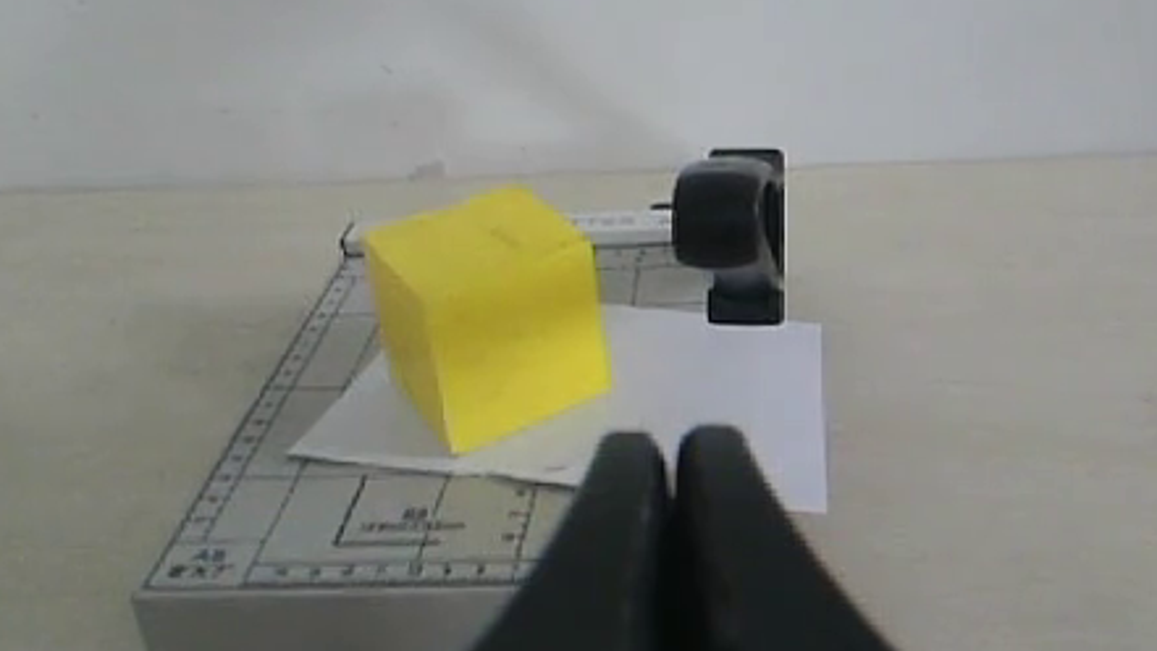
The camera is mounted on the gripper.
| estimated width of the yellow cube near <484, 284> | 3.2 in. |
